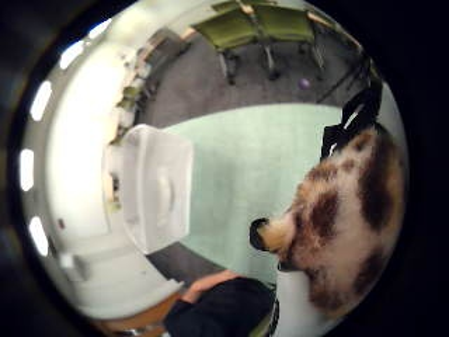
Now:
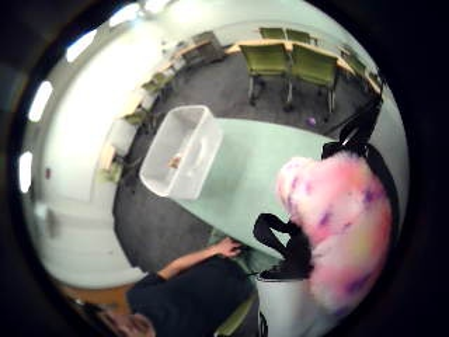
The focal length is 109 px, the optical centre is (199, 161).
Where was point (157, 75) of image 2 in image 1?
[127, 89]
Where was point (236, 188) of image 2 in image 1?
[226, 224]
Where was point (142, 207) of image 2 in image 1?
hidden
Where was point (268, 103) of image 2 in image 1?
[249, 76]
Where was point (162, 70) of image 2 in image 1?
[129, 84]
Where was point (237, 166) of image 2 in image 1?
[221, 194]
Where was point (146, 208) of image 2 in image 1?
hidden
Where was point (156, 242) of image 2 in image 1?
[181, 253]
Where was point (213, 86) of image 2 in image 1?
[185, 79]
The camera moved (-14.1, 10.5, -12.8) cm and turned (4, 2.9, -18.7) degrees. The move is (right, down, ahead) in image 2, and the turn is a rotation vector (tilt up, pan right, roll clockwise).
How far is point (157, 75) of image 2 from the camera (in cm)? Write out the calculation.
Match in image 1: (127, 89)
Lens distortion: too large to triangulate
Estimated depth ≈ 190.6 cm
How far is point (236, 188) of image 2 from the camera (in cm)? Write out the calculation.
Match in image 1: (226, 224)
Lens distortion: too large to triangulate
Estimated depth ≈ 39.1 cm
